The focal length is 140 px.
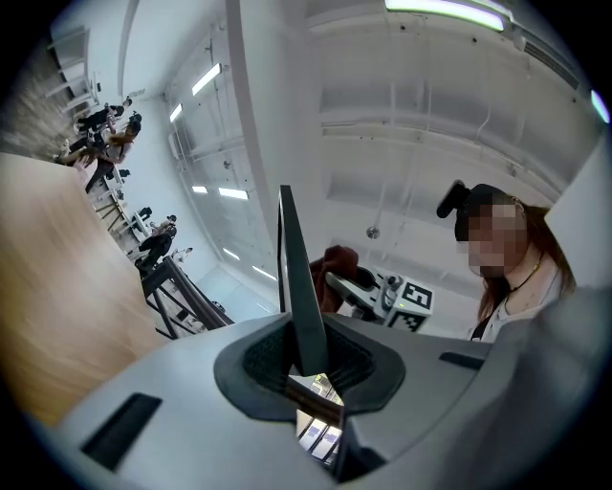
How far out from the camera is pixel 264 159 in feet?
4.568

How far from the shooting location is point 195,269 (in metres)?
5.713

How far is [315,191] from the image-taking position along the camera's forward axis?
8.062ft

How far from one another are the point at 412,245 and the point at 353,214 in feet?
4.486

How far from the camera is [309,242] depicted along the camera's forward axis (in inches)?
114.34

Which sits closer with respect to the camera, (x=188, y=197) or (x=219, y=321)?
(x=219, y=321)

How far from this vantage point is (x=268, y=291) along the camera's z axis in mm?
5918

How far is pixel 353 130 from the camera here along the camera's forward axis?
1.795m

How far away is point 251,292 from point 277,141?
5.858 metres

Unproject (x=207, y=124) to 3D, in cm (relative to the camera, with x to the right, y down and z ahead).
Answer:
(-279.2, -338.9, 297.0)

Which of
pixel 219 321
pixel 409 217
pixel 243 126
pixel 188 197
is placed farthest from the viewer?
pixel 188 197

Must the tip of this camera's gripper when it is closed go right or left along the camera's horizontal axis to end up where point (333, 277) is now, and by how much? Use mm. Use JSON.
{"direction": "right", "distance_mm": 45}

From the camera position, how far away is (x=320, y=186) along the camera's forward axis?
2555 mm

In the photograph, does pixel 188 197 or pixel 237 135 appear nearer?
pixel 237 135

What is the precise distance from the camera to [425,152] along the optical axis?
59.35 inches

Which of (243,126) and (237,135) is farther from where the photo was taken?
(237,135)

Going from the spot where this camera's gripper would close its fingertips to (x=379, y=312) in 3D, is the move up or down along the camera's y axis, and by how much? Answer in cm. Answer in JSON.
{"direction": "down", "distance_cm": 6.7}

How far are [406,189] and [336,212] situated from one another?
57.32 inches

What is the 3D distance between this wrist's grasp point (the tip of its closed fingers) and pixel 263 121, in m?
1.736

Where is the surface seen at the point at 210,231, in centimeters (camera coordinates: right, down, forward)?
(-418.2, -54.9, 578.9)

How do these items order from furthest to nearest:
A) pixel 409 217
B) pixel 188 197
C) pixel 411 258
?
pixel 188 197, pixel 411 258, pixel 409 217

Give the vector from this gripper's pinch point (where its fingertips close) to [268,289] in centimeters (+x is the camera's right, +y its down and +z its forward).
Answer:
(-158.8, 193.3, 587.6)

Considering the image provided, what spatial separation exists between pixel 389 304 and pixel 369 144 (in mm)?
2460

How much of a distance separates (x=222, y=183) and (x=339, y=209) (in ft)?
13.240

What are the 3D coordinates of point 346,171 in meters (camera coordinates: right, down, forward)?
(0.736, -1.268, 2.359)

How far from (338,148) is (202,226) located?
6182 mm

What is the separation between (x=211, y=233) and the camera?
19.190 feet
